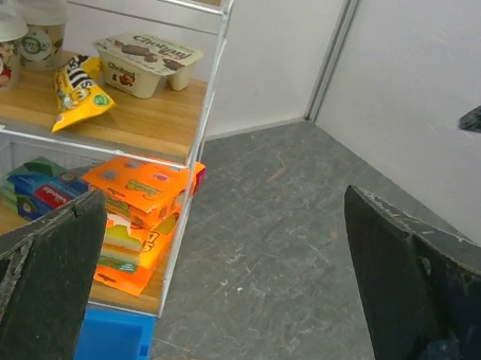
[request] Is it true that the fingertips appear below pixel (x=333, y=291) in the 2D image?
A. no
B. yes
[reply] A
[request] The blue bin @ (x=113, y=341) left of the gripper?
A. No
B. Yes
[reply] B
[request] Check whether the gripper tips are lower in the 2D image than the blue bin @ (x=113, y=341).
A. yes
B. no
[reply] B
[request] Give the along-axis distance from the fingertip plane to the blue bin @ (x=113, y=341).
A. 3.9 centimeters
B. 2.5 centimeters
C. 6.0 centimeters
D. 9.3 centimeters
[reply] A
